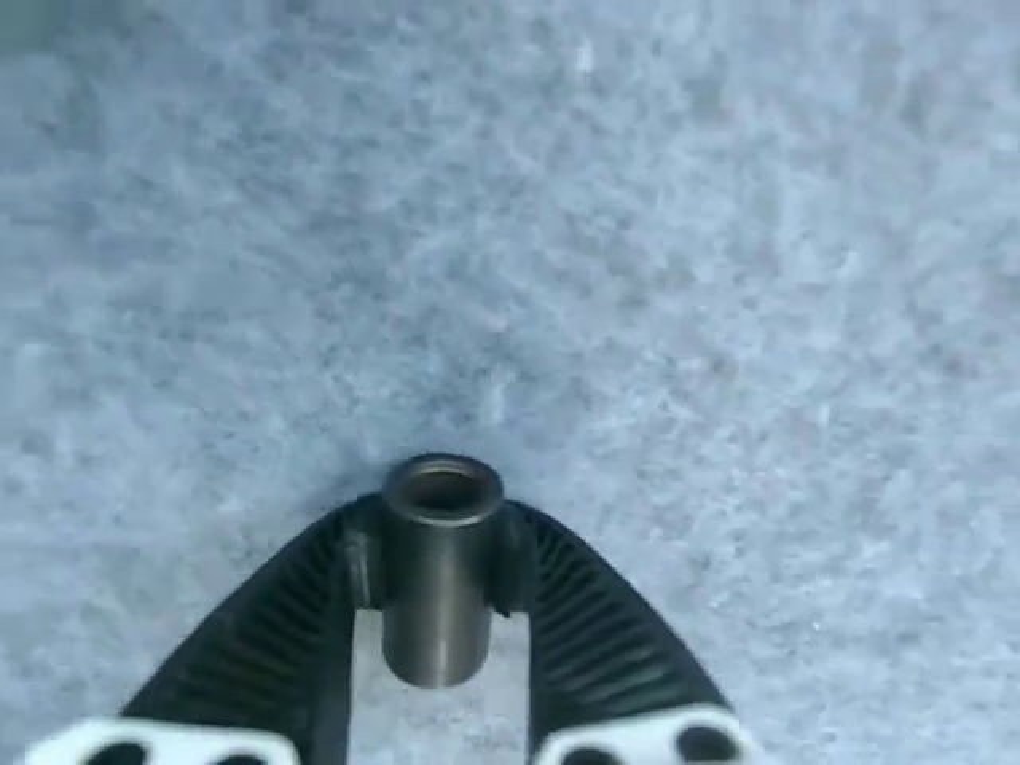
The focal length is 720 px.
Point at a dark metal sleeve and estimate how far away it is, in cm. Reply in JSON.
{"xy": [434, 576], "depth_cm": 10.8}
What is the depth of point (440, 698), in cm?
14.1
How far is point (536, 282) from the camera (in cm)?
10.3
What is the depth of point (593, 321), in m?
0.11
